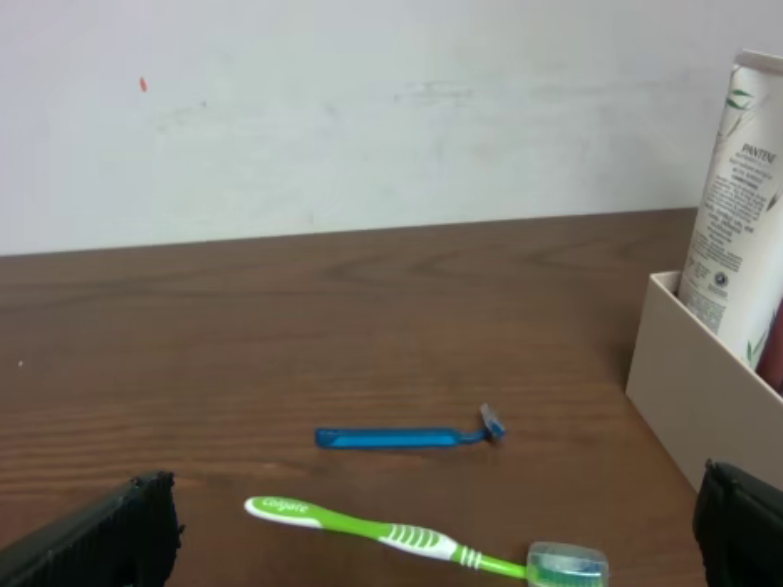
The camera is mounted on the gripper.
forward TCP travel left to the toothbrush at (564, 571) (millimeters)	98
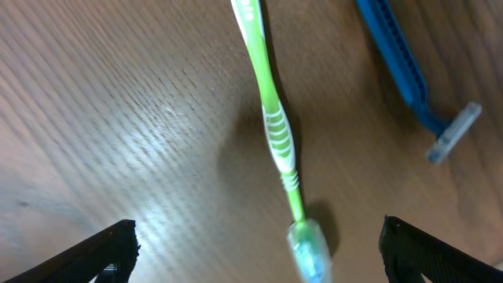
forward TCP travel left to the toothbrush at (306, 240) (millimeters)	37
